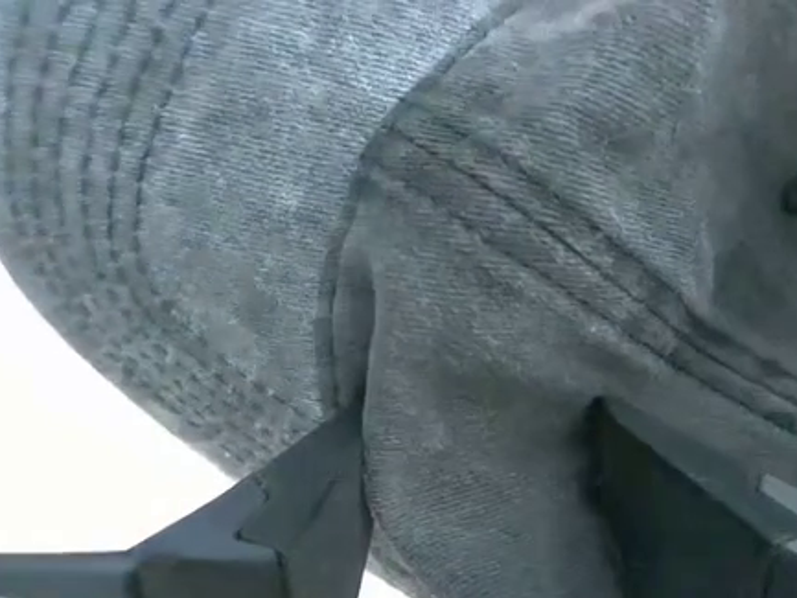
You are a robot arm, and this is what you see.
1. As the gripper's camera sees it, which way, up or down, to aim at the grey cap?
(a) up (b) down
a
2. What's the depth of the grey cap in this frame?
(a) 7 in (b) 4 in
b
